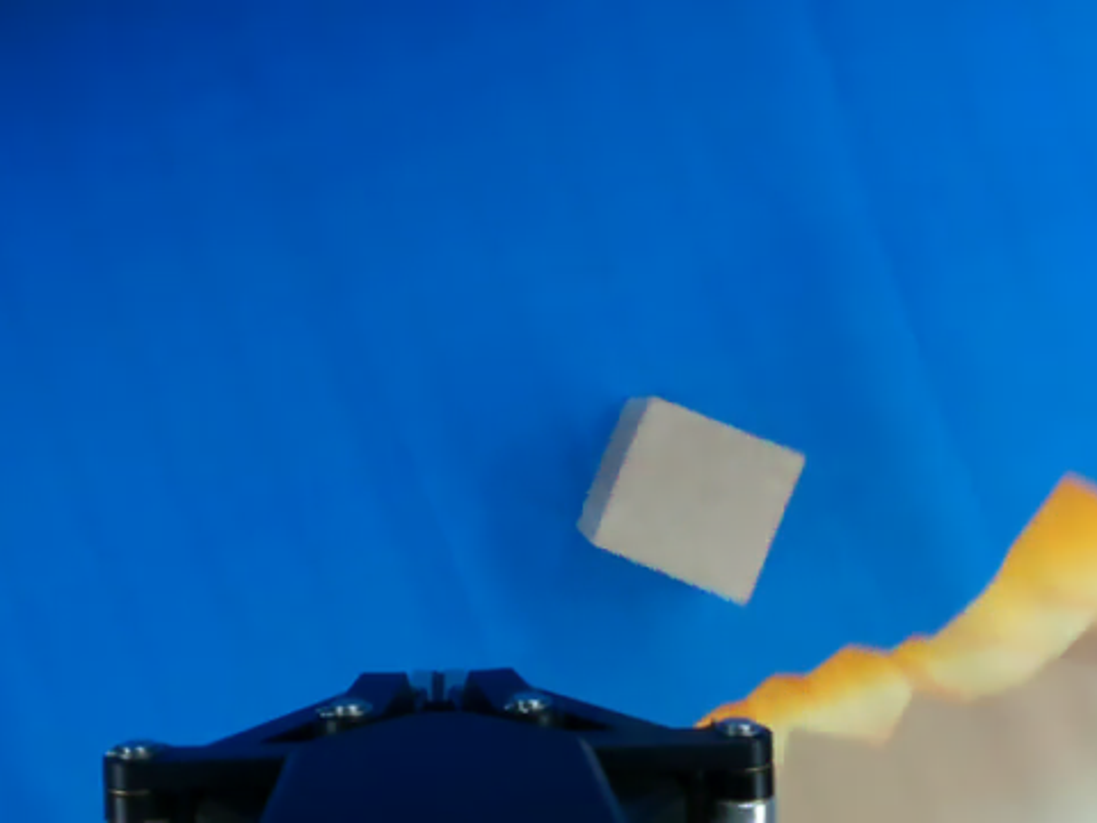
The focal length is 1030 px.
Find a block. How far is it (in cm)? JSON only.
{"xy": [693, 481], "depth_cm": 37.1}
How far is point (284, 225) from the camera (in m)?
0.442
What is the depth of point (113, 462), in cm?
44.7
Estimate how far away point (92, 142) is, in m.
0.448
